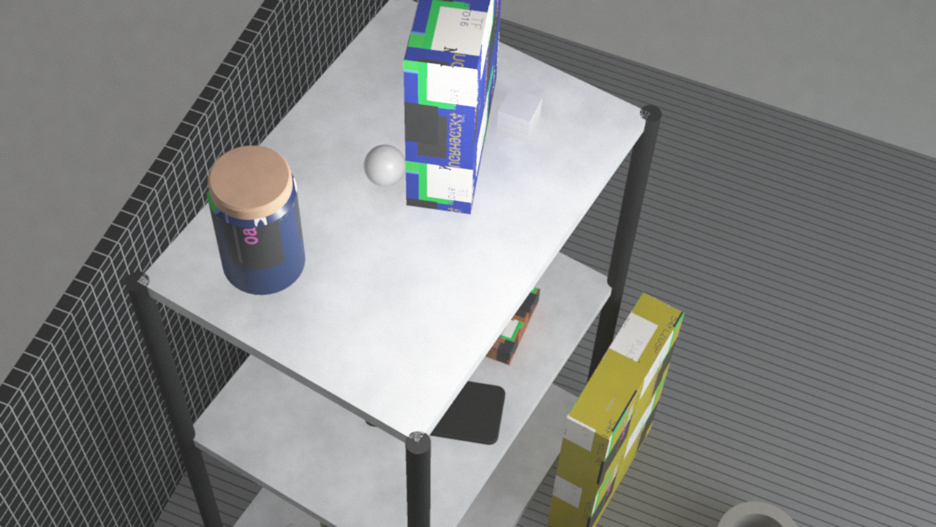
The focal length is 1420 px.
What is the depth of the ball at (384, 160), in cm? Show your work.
True size ≈ 3.9 cm
Edges: (384, 144), (384, 186)
Apparent size = 186 - 144 = 42 px
Distance = focal length · true size / apparent size = 1420 · 3.9 / 42 = 131.9 cm
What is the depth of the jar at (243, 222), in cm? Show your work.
True size ≈ 7.4 cm
Edges: (214, 228), (299, 211)
Apparent size = √((299 - 214)² + (228 - 211)²) = 87 px
Distance = focal length · true size / apparent size = 1420 · 7.4 / 87 = 120.8 cm
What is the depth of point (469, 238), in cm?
131.9
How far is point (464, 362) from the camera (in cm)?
124.6
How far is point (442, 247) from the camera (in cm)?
131.3
